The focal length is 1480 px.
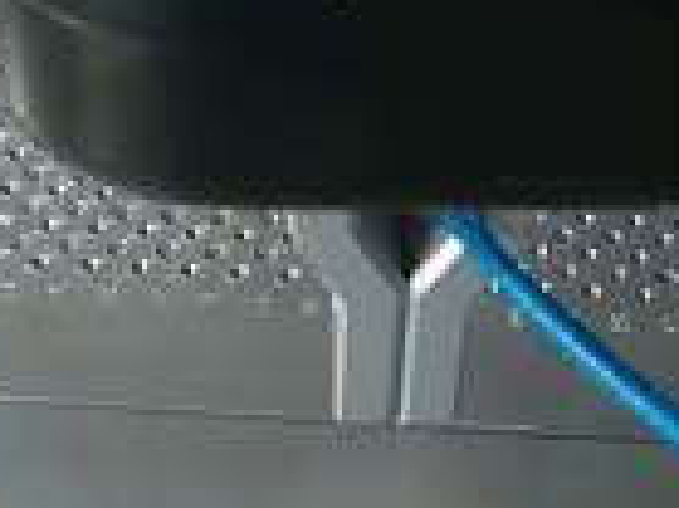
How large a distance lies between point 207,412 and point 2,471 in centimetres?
7.7

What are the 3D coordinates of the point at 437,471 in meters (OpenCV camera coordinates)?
(0.035, 0.078, 0.527)

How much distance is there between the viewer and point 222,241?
599 millimetres

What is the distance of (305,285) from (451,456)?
97 millimetres

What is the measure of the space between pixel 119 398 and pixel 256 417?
5.1 cm

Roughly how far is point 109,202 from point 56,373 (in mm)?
91

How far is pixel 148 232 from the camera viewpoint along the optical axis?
1.973 ft

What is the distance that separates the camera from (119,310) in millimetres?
572

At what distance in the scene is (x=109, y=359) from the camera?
555 millimetres

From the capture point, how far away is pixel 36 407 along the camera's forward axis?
0.538 metres

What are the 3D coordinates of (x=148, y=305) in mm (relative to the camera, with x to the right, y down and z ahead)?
(-74, 20, 575)

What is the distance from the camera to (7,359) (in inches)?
21.77

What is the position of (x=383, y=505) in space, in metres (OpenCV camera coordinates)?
(0.015, 0.088, 0.516)

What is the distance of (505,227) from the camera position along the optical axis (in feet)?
2.010

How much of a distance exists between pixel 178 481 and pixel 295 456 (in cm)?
4.3

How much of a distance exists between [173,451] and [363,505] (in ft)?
0.234

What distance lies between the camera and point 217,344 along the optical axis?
562mm

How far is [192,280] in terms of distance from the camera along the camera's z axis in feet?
1.915
